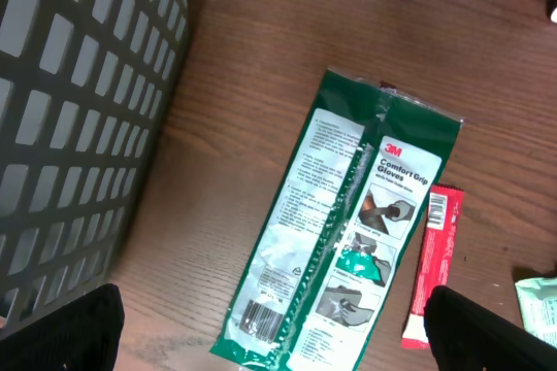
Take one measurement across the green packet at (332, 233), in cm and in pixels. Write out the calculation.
True size ≈ 13.4 cm
Endpoints: (270, 207), (399, 261)
Size in the image = sqrt((399 - 270)^2 + (261 - 207)^2) = 140 px
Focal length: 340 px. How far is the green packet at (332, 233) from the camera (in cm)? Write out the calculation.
Distance from the camera = focal length * true size / size in the image = 340 * 13.4 / 140 = 32.5 cm
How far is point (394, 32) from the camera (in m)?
0.325
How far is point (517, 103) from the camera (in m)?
0.315
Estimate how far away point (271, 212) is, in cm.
32.8
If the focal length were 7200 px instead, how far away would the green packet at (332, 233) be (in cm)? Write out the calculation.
Distance from the camera = focal length * true size / size in the image = 7200 * 13.4 / 140 = 689.1 cm
